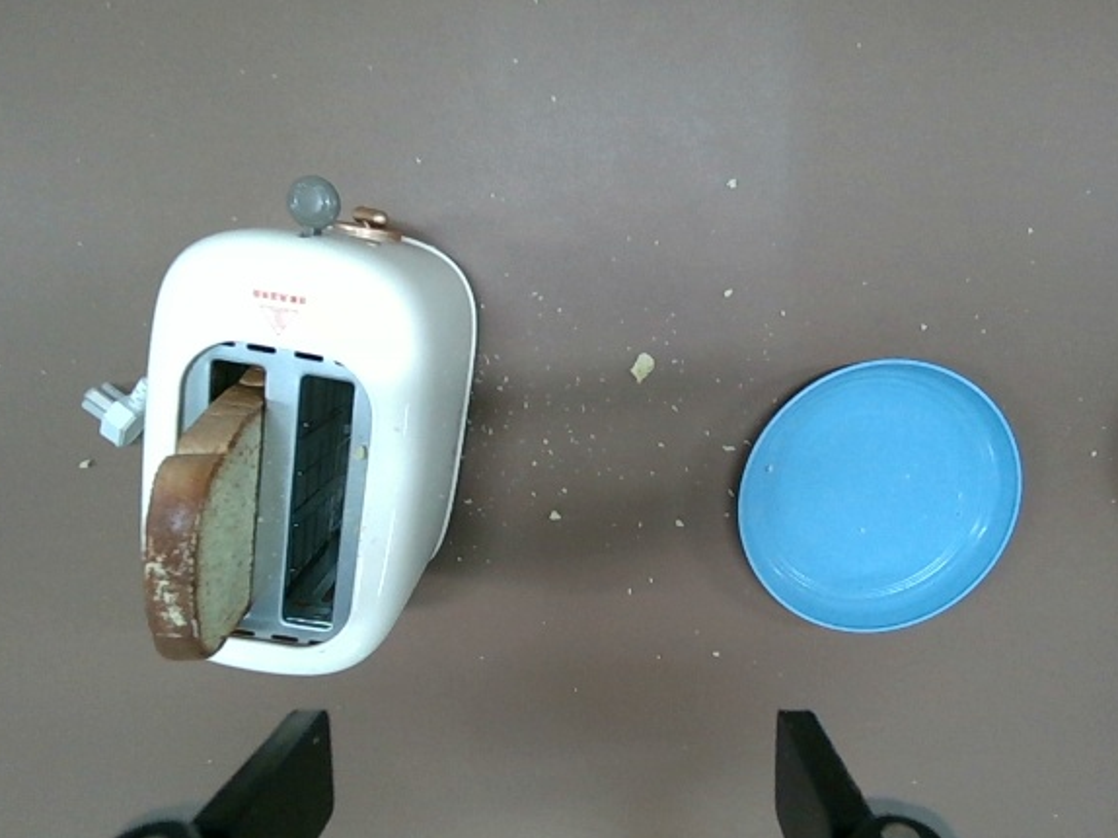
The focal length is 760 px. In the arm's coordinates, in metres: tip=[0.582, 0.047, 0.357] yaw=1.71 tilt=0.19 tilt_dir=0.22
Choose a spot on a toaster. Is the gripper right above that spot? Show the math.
Toaster: at (394, 396)
Where the gripper would land: (579, 387)
Gap right in the image ≈ -0.083 m
Gap up in the image ≈ 0.032 m
Image right, in the arm's axes = (cos(yaw), sin(yaw)) = (cos(1.71), sin(1.71)) = (-0.139, 0.990)
Image up, in the arm's axes = (-sin(yaw), cos(yaw)) = (-0.990, -0.139)
Move = gap right × image right + gap up × image up = -0.083 × (-0.139, 0.990) + 0.032 × (-0.990, -0.139) = (-0.020, -0.087) m
Goal = tip + move = (0.582, 0.047) + (-0.020, -0.087) = (0.562, -0.040) m
Distance to move = √((-0.020)² + (-0.087)²) = 0.089 m
Lined up (within 0.02 m)? 0.089 ≥ 0.02, so no
